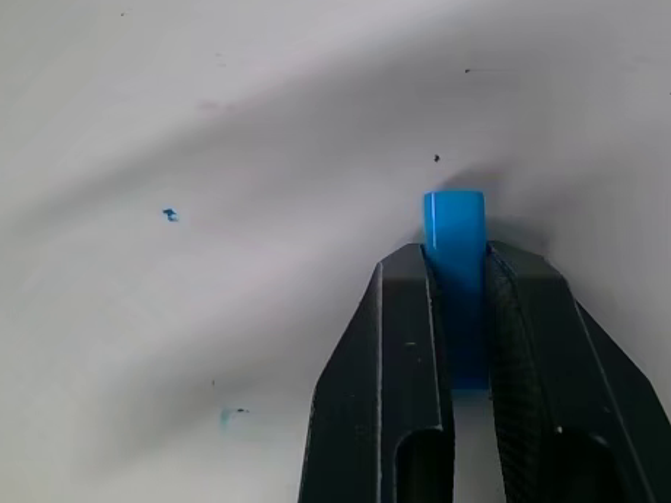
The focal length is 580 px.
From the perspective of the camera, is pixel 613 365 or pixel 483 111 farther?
pixel 483 111

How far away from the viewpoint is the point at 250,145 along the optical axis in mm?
113

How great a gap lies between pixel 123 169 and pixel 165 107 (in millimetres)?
15

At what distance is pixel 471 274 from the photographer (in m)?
0.09

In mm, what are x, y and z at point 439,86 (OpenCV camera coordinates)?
(21, -33, 112)

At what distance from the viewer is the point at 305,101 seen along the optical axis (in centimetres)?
11.4

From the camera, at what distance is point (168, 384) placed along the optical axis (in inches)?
4.14

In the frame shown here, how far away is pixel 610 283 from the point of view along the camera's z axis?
9.9 cm

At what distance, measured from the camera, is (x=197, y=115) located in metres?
0.12

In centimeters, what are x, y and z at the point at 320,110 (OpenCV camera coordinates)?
(-0.3, -2.8, 11.3)

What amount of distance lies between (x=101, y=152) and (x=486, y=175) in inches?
2.95

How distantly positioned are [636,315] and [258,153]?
0.07 m

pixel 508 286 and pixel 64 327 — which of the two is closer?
pixel 508 286

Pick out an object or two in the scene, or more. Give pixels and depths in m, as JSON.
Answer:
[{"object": "cap", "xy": [457, 225], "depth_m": 0.092}]

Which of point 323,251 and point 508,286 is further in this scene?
point 323,251

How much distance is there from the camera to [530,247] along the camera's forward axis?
0.10m

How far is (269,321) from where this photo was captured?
10.5cm

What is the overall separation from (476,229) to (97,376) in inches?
2.84
